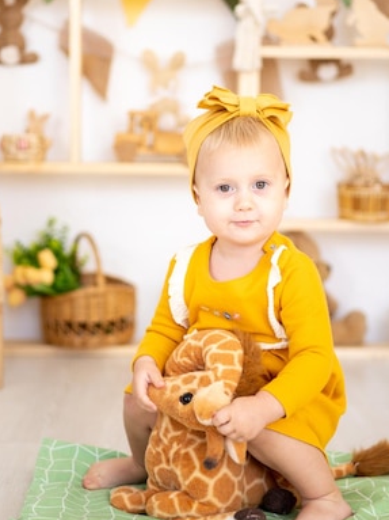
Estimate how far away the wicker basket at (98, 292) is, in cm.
329.5
